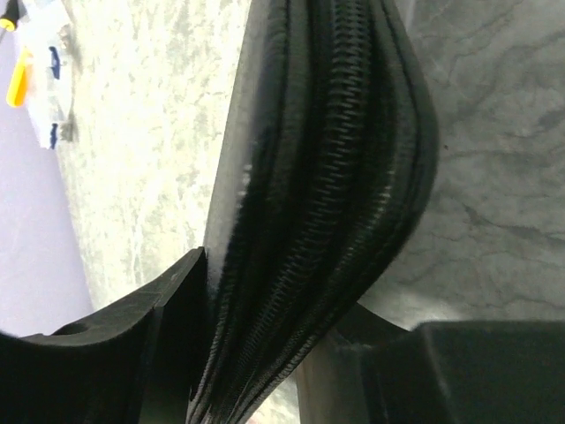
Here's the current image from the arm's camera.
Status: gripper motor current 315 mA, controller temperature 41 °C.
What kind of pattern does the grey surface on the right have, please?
Dark, marble-like veins
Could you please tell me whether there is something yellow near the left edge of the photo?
Yes, there is.
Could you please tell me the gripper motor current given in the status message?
315 mA
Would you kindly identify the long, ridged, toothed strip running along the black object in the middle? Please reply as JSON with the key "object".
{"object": "zipper"}
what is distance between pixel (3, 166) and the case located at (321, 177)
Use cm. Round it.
75 cm
